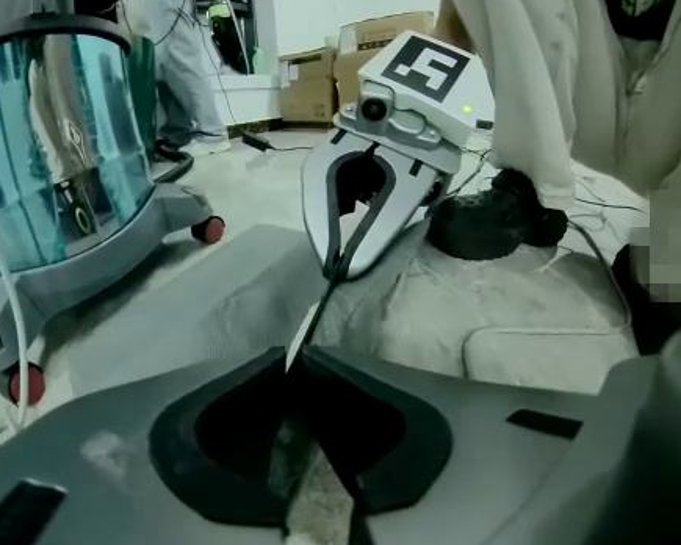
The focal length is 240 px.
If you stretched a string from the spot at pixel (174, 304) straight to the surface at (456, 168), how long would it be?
Straight-line distance, the spot at pixel (174, 304) to the surface at (456, 168): 31.2 cm.

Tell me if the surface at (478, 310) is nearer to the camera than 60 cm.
Yes

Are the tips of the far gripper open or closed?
Closed, or nearly so

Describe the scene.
A gripper in the foreground faces a second gripper with a square black-and-white marker on top, and a thin strip runs between their tips. A person's legs and dark shoe are at the right, and a wheeled machine with a clear bluish container stands at the left. Cardboard boxes and cables are in the background.

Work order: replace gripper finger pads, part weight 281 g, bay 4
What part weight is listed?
281 g

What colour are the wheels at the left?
Red and black

